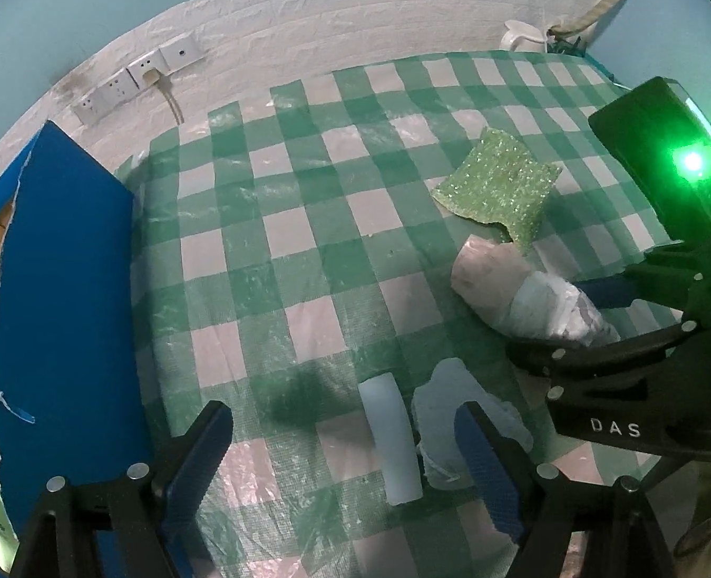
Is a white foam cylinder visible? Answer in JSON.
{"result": true}
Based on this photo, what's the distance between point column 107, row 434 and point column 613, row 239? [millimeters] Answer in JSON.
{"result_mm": 379}
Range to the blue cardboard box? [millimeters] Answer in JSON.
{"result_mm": 120}
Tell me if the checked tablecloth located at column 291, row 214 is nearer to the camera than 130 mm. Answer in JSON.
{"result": false}
